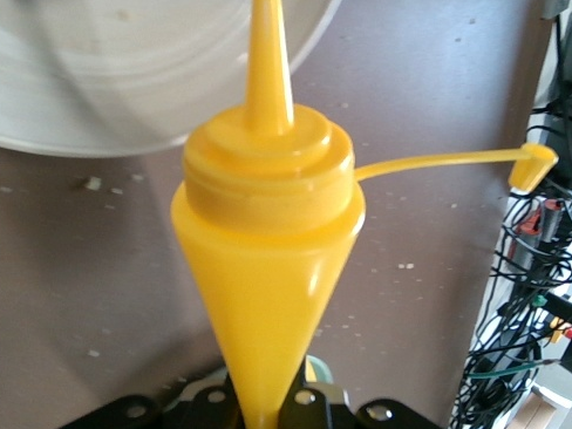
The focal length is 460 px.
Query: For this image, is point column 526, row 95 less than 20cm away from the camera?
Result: no
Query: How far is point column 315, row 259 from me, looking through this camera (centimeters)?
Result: 10.2cm
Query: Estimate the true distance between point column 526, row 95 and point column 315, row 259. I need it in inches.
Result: 18.0in
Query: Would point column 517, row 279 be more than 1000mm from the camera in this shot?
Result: no
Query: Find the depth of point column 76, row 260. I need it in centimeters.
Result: 19.2cm
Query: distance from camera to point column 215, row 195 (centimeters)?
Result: 9.6cm
